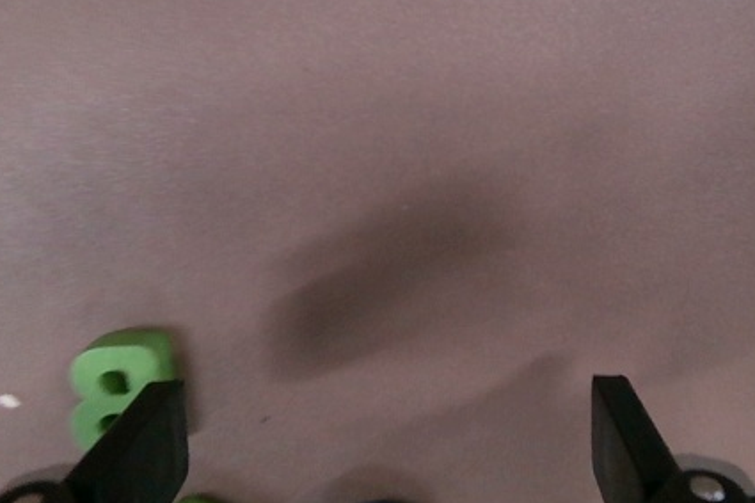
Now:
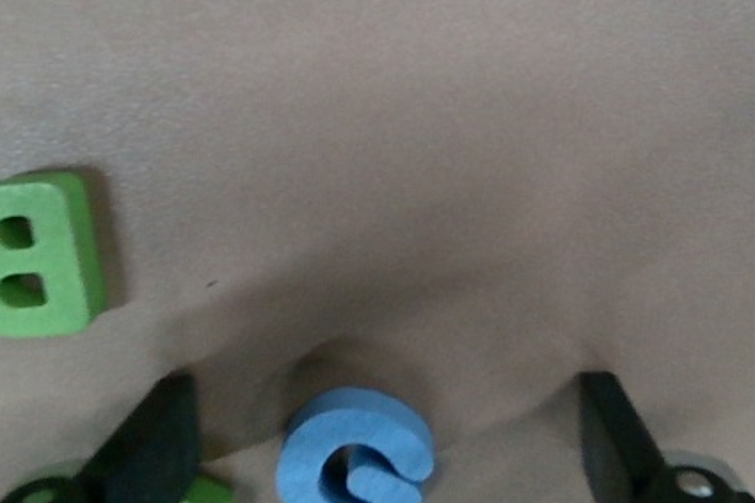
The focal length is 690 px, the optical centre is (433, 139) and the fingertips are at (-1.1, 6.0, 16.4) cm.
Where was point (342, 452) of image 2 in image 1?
out of view
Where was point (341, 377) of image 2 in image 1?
[370, 493]
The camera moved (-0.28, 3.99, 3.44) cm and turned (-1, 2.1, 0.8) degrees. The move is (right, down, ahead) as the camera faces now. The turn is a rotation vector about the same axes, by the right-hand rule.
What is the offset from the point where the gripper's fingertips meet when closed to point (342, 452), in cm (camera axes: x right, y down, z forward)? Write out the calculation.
In image 1: out of view, so can't triangulate
Depth by eye ≈ 14.8 cm
Right of the camera = (x - centre x) * depth / focal length = (342 - 433) * 14.8 / 690 = -2.0 cm
Down from the camera = (y - centre y) * depth / focal length = (452 - 139) * 14.8 / 690 = 6.7 cm
From the fingertips = (right, down, depth) - fingertips = (-2.0, 6.7, 14.8) - (-1.1, 6.0, 16.4) = (-0.9, 0.7, -1.6) cm
Between the fingers? yes
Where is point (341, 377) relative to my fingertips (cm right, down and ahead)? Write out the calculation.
In image 1: (370, 493)
Lens distortion: small
Without the rotation = (370, 493) rotated by (1, -2.1, -0.8) degrees = (350, 480)
Disparity in y = 480 - 377 = 103 px
Pixels from centre = 480 - 139 = 341 px
Depth = (focal length * move down - pixels from centre * move ahead) / disparity = (690 * 3.99 - 341 * 3.44) / 103 = (2753.1 - 1173.04) / 103 = 1580.06 / 103 = 15.3 cm
Right of the camera = (x - centre x) * depth / focal length = (341 - 433) * 15.3 / 690 = -2.0 cm
Down from the camera = (y - centre y) * depth / focal length = (377 - 139) * 15.3 / 690 = 5.3 cm
From the fingertips = (right, down, depth) - fingertips = (-2.0, 5.3, 15.3) - (-1.1, 6.0, 16.4) = (-0.9, -0.7, -1.1) cm
Between the fingers? yes
